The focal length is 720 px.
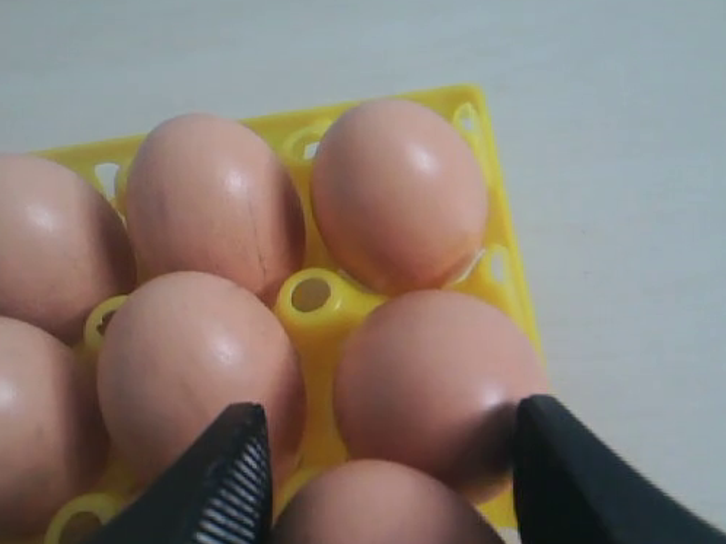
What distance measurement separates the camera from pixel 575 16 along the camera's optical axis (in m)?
0.272

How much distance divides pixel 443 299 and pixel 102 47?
23.4 centimetres

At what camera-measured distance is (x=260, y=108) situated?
0.275 meters

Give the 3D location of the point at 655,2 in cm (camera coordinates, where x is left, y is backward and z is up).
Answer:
(-11.0, -26.8, 10.2)

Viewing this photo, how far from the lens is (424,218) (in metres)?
0.158

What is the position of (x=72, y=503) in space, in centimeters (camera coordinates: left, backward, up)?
(6.0, -15.2, -4.8)

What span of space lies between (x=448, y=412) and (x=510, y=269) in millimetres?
56

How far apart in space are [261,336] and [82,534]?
0.055m

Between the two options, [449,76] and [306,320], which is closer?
[306,320]

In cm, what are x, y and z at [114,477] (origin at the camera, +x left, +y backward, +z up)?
(5.5, -16.2, -4.5)

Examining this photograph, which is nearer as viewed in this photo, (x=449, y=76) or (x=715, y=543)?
(x=715, y=543)

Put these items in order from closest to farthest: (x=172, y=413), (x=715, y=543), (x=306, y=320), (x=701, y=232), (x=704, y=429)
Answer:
(x=715, y=543), (x=172, y=413), (x=306, y=320), (x=704, y=429), (x=701, y=232)

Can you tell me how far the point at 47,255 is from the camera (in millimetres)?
172

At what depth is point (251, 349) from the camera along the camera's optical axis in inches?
5.69

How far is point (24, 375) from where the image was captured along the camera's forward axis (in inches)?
5.84

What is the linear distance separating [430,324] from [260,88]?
17.5 centimetres

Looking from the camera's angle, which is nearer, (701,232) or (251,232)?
(251,232)

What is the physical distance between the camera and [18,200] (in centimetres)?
17.1

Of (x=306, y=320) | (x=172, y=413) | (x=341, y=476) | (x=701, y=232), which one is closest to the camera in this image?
(x=341, y=476)

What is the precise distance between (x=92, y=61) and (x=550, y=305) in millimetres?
218

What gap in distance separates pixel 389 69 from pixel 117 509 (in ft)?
0.614

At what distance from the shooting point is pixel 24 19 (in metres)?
0.331

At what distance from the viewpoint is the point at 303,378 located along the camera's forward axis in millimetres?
162
